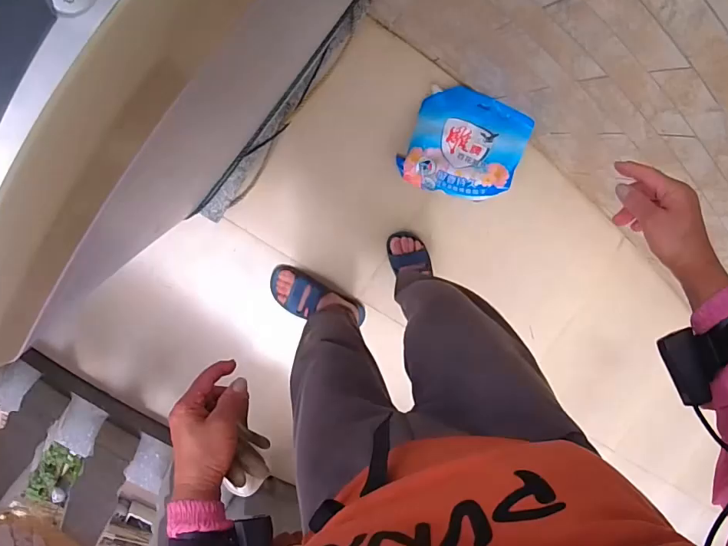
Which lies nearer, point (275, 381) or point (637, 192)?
point (637, 192)

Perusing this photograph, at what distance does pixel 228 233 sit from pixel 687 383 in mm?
1024

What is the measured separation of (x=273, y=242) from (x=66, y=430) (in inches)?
31.79

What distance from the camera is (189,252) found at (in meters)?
1.13

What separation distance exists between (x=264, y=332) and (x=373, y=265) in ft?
1.08

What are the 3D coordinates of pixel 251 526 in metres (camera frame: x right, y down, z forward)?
(-0.104, 0.226, 0.371)

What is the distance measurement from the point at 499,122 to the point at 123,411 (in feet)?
4.08

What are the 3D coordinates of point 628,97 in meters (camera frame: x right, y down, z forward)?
(0.438, -0.300, 0.660)

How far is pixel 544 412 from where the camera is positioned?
0.47m

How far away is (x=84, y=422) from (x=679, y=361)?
1.34 meters

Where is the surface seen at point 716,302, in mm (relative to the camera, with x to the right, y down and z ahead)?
(303, 21, 322)

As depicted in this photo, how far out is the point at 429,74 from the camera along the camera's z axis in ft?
3.60

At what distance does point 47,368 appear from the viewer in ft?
3.61

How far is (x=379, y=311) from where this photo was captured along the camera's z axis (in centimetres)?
126.1

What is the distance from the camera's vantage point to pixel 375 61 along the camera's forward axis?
1028mm

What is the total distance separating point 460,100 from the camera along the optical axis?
3.541 ft

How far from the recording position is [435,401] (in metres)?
0.57

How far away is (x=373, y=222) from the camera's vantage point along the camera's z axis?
1.15 meters

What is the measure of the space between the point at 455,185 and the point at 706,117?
2.145 ft
